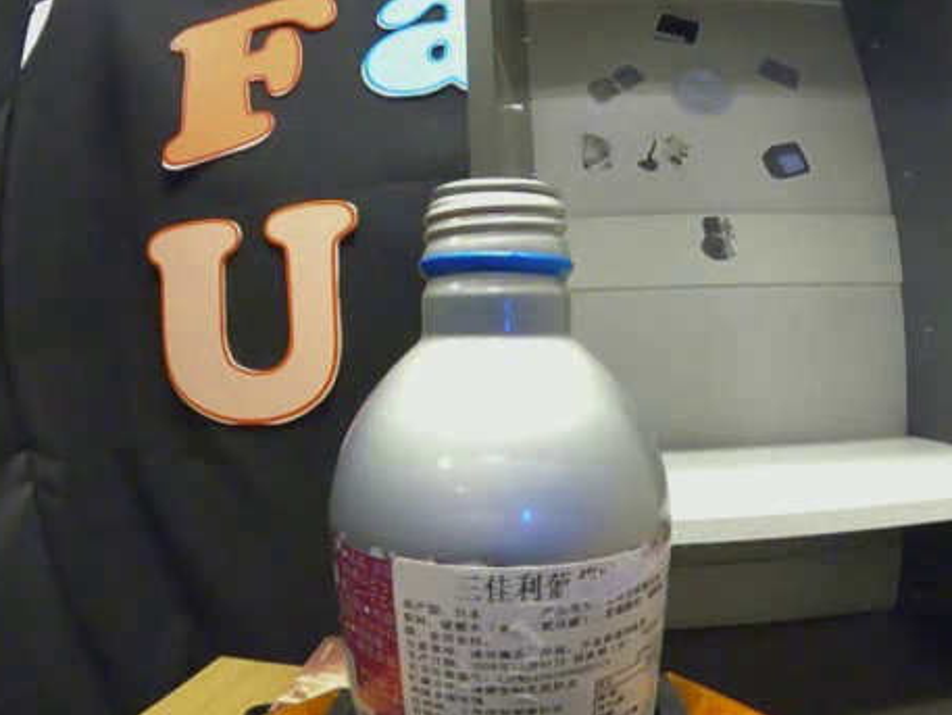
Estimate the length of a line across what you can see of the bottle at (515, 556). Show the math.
Physical size ≈ 5.6 cm
Opposite edges: (335, 573), (667, 543)
Apparent size = √((667 - 335)² + (573 - 543)²) = 333 px
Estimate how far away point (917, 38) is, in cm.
44.5
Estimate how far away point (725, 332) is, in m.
0.604
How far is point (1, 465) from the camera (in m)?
0.772
